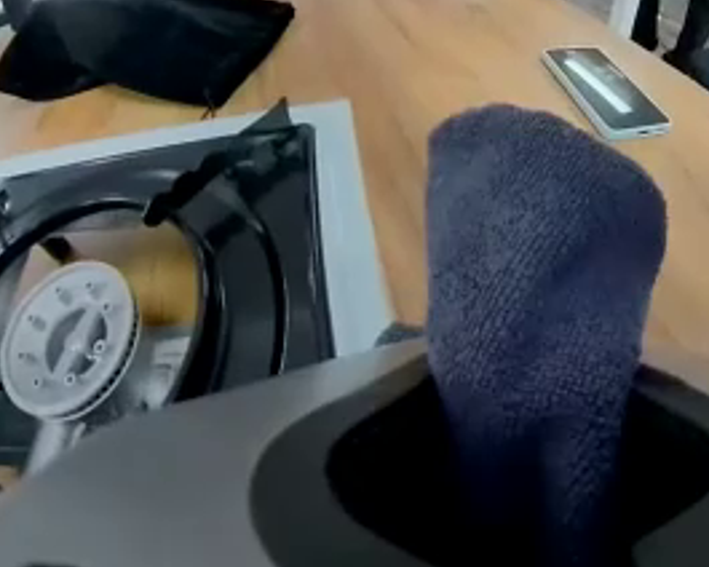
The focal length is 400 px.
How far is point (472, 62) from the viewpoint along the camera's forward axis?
369mm

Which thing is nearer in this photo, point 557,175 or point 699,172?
point 557,175

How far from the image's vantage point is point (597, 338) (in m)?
0.071

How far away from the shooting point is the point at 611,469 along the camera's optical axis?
0.250ft

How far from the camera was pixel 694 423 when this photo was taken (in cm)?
5.9

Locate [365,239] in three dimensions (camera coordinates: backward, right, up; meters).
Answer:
(-0.168, 0.004, 0.017)

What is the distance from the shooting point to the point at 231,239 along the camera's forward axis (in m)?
0.177

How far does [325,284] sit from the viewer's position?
15.9 cm

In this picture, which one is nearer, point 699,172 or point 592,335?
point 592,335

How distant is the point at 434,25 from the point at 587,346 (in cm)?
48.6

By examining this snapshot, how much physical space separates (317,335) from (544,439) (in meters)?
0.089

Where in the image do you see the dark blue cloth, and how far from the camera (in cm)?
(541, 311), 7.1 cm

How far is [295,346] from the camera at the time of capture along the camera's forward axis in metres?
0.149

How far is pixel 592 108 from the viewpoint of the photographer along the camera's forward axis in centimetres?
28.9

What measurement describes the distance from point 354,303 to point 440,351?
0.243 ft

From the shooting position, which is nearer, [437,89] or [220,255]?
[220,255]

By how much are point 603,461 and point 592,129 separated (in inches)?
12.17

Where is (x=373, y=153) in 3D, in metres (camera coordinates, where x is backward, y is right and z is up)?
(-0.310, 0.011, 0.099)
